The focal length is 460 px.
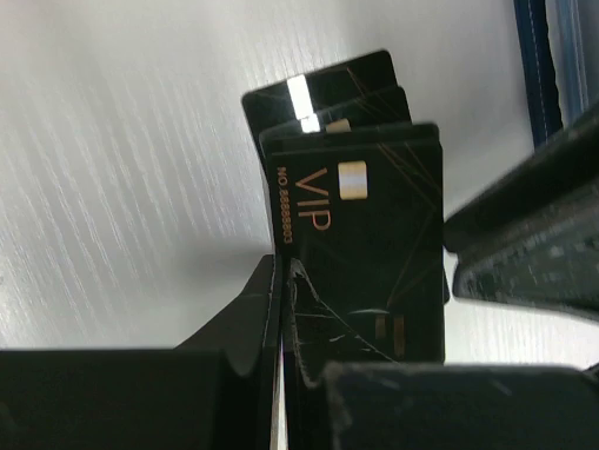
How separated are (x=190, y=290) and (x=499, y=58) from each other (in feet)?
0.446

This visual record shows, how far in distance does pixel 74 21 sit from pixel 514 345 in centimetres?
20.2

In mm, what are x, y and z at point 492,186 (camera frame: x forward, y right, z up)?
(138, 57, 11)

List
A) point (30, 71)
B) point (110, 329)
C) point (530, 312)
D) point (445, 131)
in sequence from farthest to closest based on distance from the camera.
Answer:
point (530, 312) > point (445, 131) > point (110, 329) > point (30, 71)

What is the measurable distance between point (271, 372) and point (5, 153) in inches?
3.82

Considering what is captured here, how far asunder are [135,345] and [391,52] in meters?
0.125

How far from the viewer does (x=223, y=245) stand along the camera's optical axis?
14.4cm

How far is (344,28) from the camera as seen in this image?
144mm

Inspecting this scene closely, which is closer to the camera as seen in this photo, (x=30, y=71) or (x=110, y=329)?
(x=30, y=71)

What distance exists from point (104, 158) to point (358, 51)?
85 mm

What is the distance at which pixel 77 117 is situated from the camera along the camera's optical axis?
122 mm

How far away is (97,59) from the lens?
0.121 meters

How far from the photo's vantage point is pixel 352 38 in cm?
14.6

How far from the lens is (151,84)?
12.7cm

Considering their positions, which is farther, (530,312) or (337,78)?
(530,312)

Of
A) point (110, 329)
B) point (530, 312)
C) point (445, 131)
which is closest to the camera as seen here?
point (110, 329)

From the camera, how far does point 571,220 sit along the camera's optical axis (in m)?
0.112

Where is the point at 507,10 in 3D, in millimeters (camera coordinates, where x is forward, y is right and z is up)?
(165, 74, 77)

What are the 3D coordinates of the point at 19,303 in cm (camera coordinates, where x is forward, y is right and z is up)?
(12.6, -7.9, -2.2)

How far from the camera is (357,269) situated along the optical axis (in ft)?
0.494

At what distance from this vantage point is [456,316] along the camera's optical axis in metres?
0.185

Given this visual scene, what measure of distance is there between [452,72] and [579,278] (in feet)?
0.265

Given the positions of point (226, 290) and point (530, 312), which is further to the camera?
point (530, 312)
